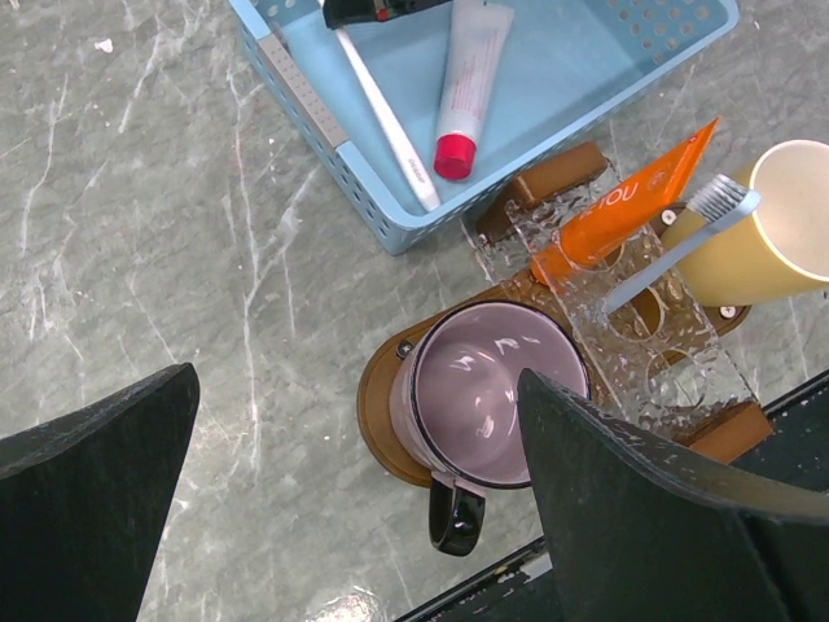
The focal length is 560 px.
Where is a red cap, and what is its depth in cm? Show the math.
Location: (454, 161)
Opposite edges: (451, 179), (458, 133)
Size in the image = sqrt((458 - 451)^2 + (179 - 133)^2) = 47 px
True size: about 3.1 cm
Depth = focal length * true size / size in the image = 560 * 3.1 / 47 = 36.9 cm
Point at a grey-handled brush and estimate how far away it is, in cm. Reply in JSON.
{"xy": [724, 201], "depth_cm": 19.6}
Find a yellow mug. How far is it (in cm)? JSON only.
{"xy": [808, 242], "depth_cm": 32.5}
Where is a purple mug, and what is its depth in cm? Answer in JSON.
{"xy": [495, 337], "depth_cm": 31.0}
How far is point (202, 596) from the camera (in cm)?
32.7
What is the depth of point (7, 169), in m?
0.36
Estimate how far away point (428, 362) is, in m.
0.34
